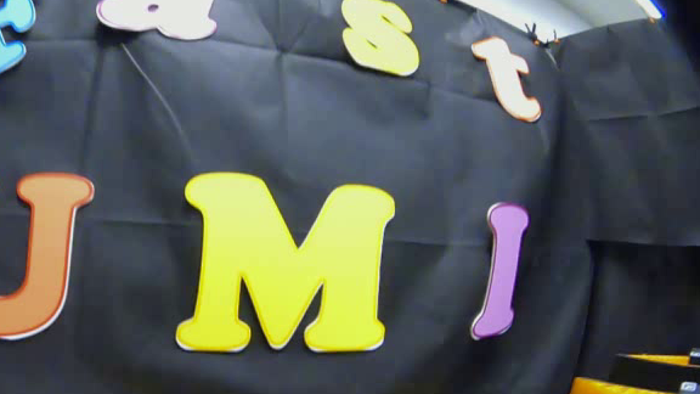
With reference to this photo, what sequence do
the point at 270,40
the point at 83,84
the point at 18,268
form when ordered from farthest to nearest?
the point at 270,40
the point at 83,84
the point at 18,268

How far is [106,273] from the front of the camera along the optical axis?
45.0cm

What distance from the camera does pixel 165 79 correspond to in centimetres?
53.9

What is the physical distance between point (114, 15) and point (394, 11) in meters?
0.569

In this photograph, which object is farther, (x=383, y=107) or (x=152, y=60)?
(x=383, y=107)

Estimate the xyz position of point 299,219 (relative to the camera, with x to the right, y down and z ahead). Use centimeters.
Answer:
(-7.7, 3.9, 59.2)

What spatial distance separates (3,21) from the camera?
430mm

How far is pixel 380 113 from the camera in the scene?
696 mm

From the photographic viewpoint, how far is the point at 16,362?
0.344 m

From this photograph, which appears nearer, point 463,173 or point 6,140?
point 6,140

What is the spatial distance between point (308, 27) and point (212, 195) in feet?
1.365

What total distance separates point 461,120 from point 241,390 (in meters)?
0.705

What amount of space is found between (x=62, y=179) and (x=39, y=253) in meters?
0.133

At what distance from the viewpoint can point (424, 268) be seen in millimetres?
682

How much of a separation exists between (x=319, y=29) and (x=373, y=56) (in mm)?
114

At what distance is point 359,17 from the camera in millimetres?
741

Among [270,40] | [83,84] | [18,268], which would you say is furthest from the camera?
[270,40]

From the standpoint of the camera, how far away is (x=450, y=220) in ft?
2.394

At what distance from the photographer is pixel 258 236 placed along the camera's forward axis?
55.6 centimetres

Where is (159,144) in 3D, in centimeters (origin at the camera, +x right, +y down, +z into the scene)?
(-27.2, -9.7, 52.3)

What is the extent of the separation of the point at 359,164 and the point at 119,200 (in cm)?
38.4

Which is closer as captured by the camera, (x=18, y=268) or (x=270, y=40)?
(x=18, y=268)

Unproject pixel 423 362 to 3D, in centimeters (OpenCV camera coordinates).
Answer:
(15.8, 32.0, 65.1)
